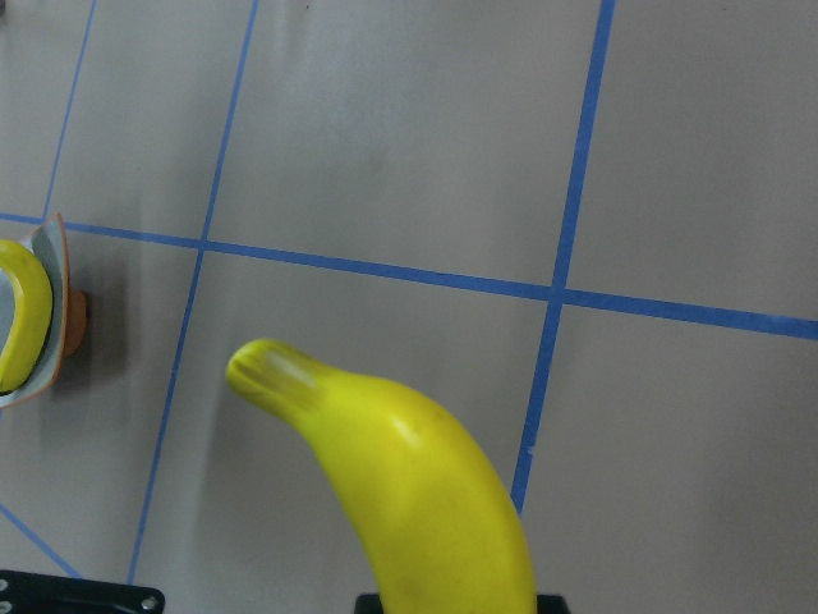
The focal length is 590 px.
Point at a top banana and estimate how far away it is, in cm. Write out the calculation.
Location: (430, 511)
Edge pixels: (344, 509), (463, 428)
Apparent size = sqrt((463 - 344)^2 + (509 - 428)^2) = 144 px
True size ≈ 3.4 cm
Depth = focal length * true size / apparent size = 590 * 3.4 / 144 = 13.9 cm
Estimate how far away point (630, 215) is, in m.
0.371
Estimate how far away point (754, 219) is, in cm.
33.0
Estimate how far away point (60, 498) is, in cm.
72.3
